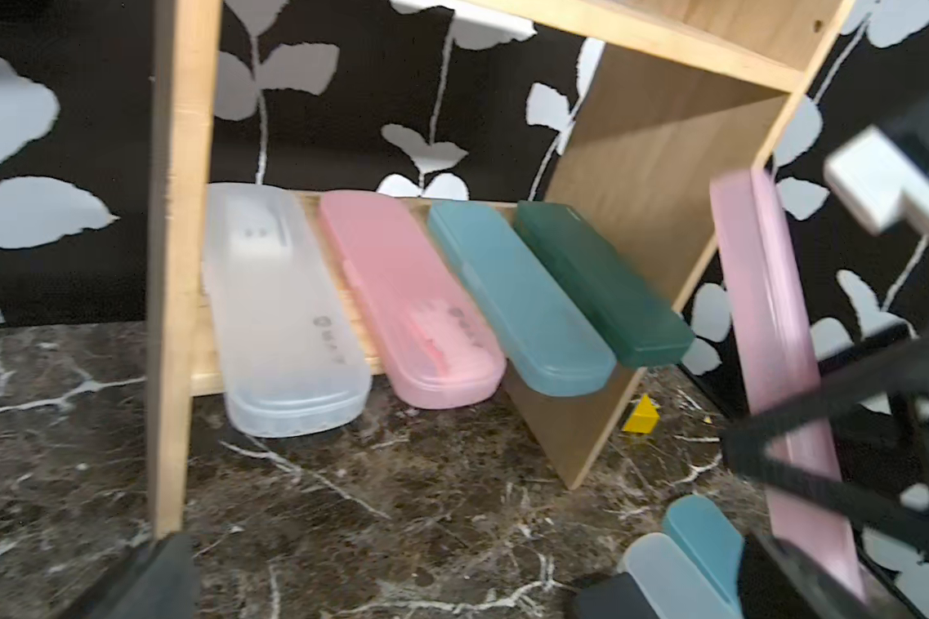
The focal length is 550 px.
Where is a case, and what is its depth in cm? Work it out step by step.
Position in the image: (294, 362)
Edges: (212, 317), (338, 294)
Size in pixels = sqrt((338 - 212)^2 + (317 - 294)^2) = 128 px
Physical size ≈ 7.1 cm
Depth = focal length * physical size / size in pixels = 550 * 7.1 / 128 = 30.5 cm
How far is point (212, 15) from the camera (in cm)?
20.2
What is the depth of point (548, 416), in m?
0.611
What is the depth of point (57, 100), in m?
0.484
